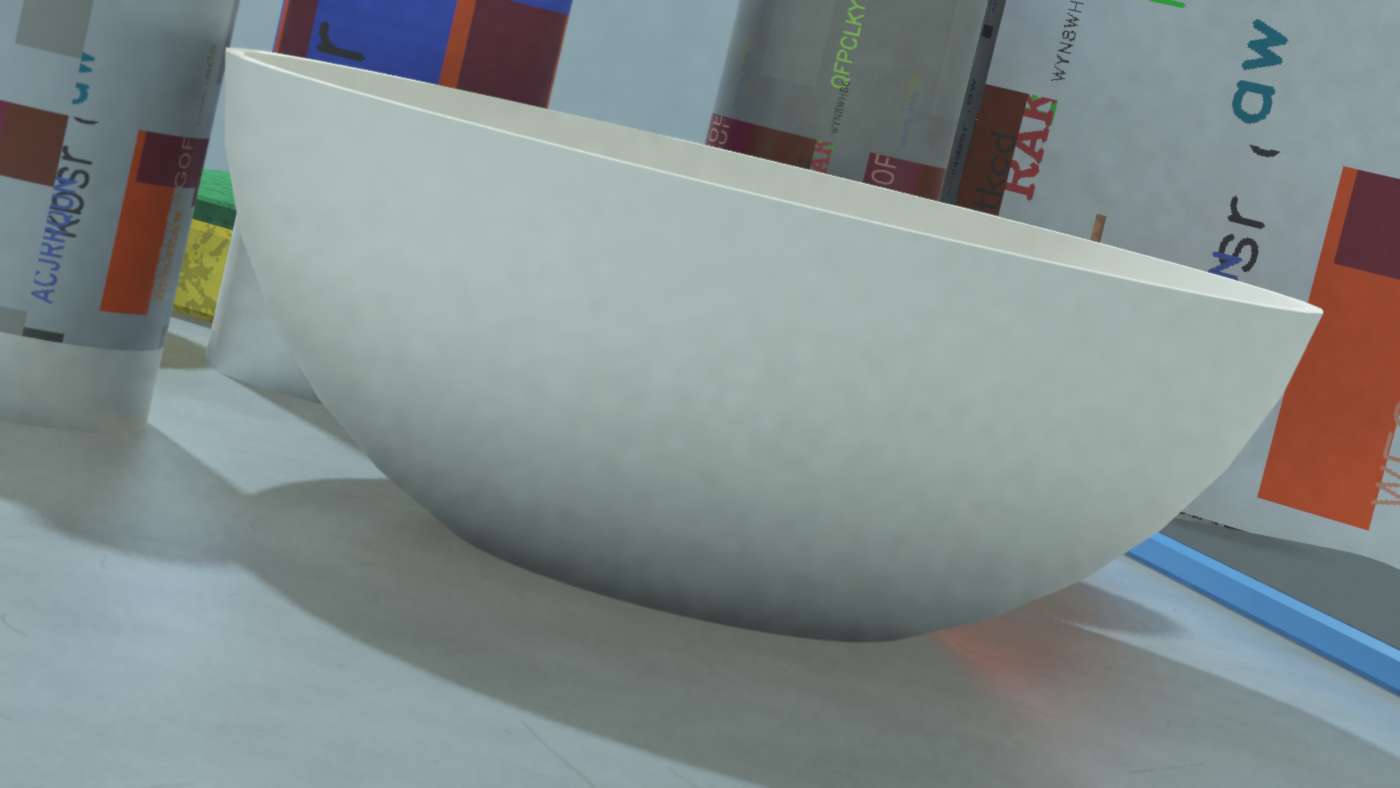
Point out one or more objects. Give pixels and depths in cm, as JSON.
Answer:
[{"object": "bowl", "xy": [731, 358], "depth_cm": 43.6}]

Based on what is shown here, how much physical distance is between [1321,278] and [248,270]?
0.975 ft

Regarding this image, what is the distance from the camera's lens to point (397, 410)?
1.549 ft

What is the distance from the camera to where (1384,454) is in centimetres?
77.6

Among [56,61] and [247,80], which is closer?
[247,80]

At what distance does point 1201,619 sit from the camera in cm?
62.2

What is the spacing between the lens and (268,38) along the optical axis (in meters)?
4.31

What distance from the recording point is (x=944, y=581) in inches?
18.60

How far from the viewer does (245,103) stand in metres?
0.48

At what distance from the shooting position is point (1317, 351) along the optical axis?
30.97 inches

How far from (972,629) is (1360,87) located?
29.6 centimetres

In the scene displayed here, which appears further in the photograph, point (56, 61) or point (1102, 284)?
point (56, 61)

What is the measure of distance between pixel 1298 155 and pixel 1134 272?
22.8cm

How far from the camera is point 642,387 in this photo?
0.44 meters

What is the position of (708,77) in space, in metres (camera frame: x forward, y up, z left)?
(4.611, 0.482, -0.013)

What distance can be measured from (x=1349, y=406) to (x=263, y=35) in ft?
11.97

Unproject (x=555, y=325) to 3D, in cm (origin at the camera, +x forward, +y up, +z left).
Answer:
(44.1, 1.0, 2.1)

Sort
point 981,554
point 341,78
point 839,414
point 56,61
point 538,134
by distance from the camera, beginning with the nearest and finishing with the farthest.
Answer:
1. point 839,414
2. point 981,554
3. point 56,61
4. point 341,78
5. point 538,134
